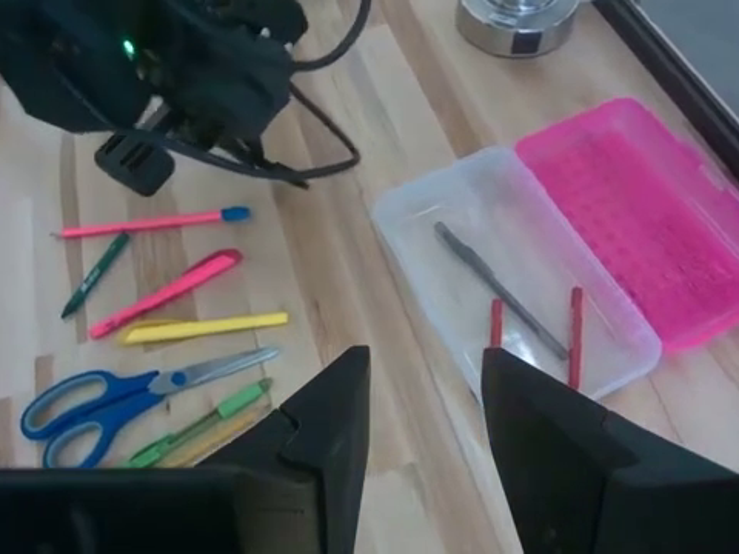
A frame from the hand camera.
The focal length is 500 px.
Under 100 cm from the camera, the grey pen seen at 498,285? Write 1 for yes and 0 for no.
1
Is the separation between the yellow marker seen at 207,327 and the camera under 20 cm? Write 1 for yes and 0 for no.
0
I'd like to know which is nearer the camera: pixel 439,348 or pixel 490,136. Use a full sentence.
The nearer to the camera, of pixel 439,348 and pixel 490,136, is pixel 439,348.
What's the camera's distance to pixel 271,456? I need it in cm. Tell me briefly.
Measured from the camera, pixel 271,456 is 6.1 cm away.
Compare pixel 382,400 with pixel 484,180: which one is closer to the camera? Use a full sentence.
Measured from the camera, the closer of pixel 382,400 and pixel 484,180 is pixel 382,400.
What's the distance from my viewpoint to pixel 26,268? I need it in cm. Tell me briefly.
Pixel 26,268 sits 44.9 cm from the camera.
